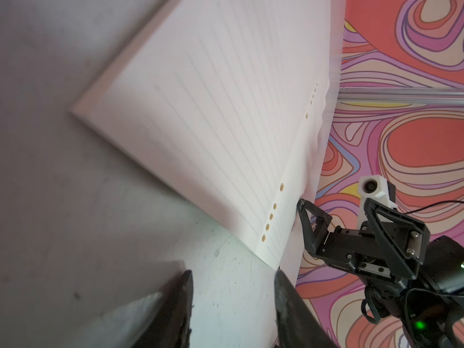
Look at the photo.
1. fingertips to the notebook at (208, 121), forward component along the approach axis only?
17 mm
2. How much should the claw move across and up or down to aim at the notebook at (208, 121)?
left by 10 mm, up by 69 mm
